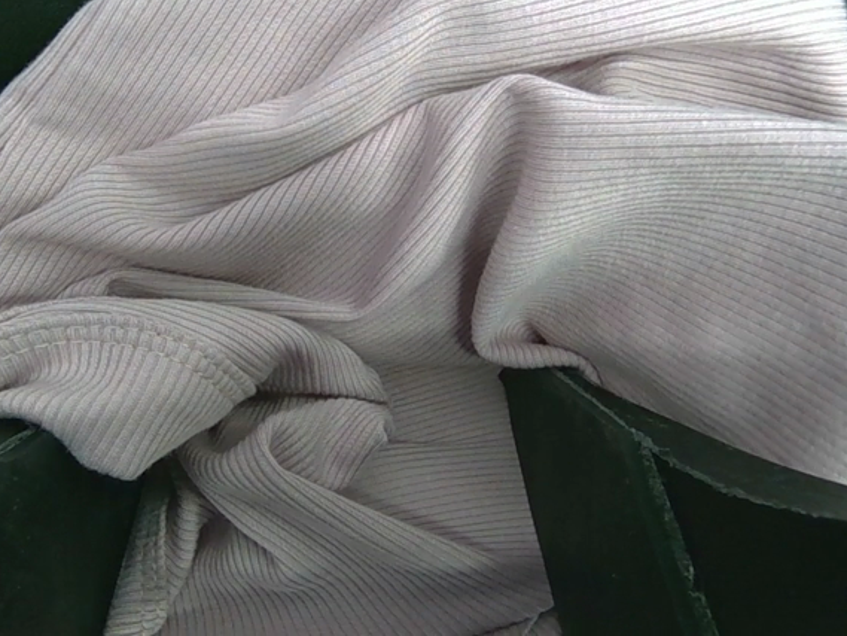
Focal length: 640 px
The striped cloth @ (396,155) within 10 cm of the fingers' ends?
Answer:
yes
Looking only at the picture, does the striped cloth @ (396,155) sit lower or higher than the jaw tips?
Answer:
higher
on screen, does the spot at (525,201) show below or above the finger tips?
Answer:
above
